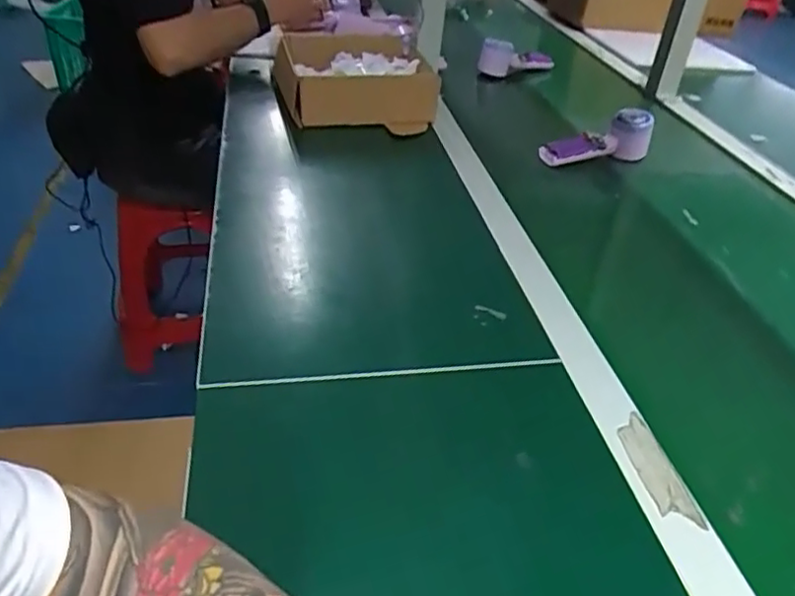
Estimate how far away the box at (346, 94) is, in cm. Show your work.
Edge pixels: (272, 74), (440, 87)
Physical span ≈ 25.9 cm
Apparent span = √((440 − 272)² + (87 − 74)²) = 169 px
Focal length ≈ 640 px
Depth = focal length × physical span ÷ apparent span = 640 × 25.9 ÷ 169 = 98.1 cm
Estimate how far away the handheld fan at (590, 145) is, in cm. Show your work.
Edge pixels: (539, 147), (650, 139)
Physical span ≈ 15.5 cm
Apparent span = √((650 − 539)² + (147 − 139)²) = 111 px
Depth = focal length × physical span ÷ apparent span = 640 × 15.5 ÷ 111 = 89.4 cm
